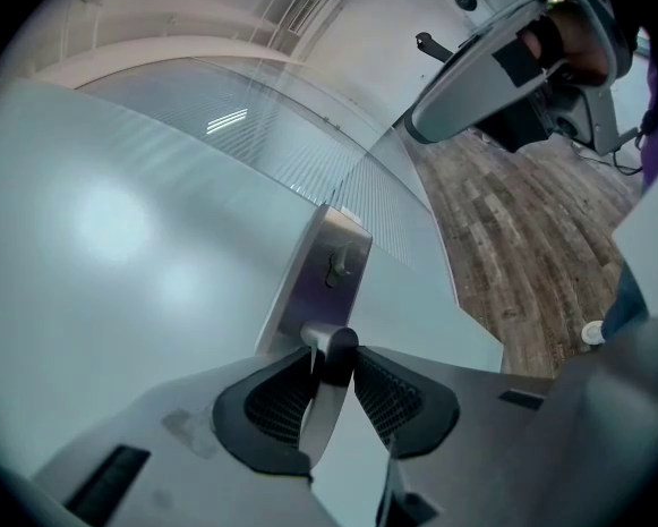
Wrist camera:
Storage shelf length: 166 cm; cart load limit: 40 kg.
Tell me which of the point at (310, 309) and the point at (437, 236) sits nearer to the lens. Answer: point at (310, 309)
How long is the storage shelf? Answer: The storage shelf is 166 cm long.
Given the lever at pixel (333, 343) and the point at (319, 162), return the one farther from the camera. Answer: point at (319, 162)
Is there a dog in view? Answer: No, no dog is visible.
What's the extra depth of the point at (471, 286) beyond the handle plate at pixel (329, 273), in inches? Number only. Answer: 27
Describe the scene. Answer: A gripper with dark textured fingers is closed around a metal handle on a pale, smooth door-like panel. Behind it are white walls and a wood-look floor. On the right, part of a person can be seen beside a grey device.
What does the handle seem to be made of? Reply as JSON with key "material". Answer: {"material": "metal"}
